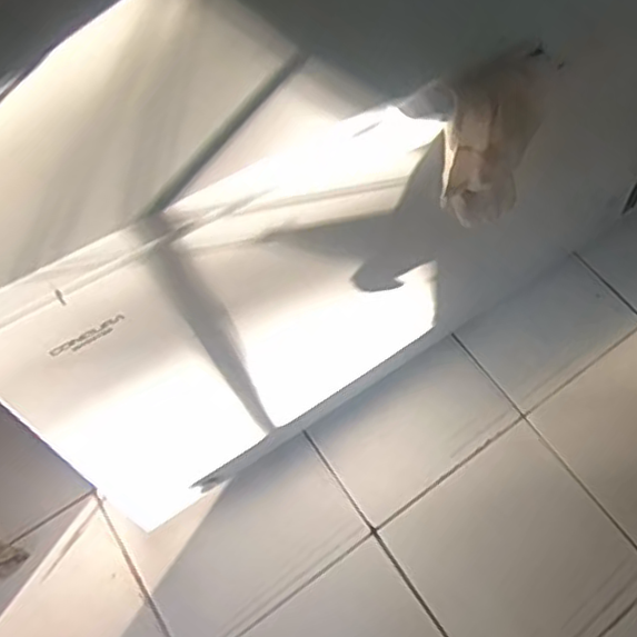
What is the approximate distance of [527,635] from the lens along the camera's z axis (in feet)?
4.239

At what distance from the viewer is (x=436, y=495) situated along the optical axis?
1408 mm

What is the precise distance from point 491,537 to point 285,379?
54.1cm

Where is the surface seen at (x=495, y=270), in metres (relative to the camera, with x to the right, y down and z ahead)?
(0.381, -0.104, 1.442)

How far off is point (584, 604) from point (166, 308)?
0.976 meters

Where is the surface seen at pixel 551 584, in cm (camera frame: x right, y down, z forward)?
(45.0, 50.1, 132.7)

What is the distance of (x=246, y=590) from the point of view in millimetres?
1362

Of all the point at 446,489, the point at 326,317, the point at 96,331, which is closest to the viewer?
the point at 96,331

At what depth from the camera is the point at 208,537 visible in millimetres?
1397

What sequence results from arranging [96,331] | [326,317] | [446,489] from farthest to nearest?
[446,489] → [326,317] → [96,331]

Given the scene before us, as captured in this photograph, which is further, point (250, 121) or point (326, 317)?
point (326, 317)

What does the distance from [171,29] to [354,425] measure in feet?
2.830

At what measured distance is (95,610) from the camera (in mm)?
1271

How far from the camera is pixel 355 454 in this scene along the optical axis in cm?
142.5

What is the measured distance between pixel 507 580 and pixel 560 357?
476 millimetres

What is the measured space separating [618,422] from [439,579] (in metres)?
0.498

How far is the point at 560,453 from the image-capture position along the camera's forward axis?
142.7 centimetres

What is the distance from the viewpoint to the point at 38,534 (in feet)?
4.699

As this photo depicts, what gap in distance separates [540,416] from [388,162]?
2.614ft

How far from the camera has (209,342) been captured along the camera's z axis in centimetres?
98.2

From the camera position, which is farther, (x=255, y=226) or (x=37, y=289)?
(x=255, y=226)

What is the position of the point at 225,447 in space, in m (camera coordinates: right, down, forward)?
(-0.157, 0.223, 1.296)

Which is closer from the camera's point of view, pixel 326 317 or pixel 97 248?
pixel 97 248
